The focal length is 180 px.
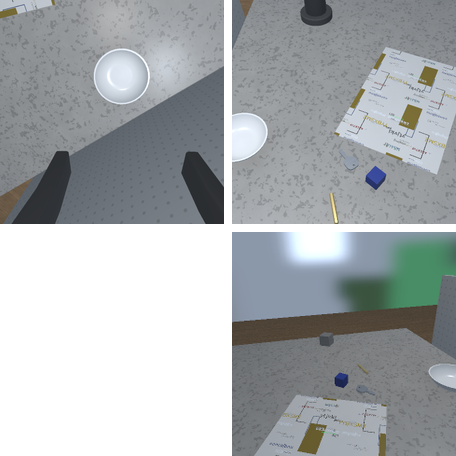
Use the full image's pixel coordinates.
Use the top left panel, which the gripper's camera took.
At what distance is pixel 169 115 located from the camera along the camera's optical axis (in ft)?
2.109

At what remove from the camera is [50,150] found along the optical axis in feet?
1.543

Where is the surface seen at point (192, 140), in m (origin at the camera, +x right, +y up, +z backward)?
(0.210, -0.074, -0.468)

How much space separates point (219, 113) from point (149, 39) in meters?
0.297

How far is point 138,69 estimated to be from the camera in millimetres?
367

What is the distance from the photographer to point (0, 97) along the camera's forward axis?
1.385 feet

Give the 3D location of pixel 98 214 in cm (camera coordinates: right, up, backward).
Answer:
(-3.3, -25.8, -45.5)

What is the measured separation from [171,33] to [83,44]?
0.174 metres

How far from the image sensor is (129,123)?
2.615 ft

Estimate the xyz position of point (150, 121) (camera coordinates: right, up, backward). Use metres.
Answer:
(0.148, -0.037, -0.694)

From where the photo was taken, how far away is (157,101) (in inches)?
15.74

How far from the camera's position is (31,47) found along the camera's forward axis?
373mm

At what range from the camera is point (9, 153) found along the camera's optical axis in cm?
48.3

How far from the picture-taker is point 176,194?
0.366 m
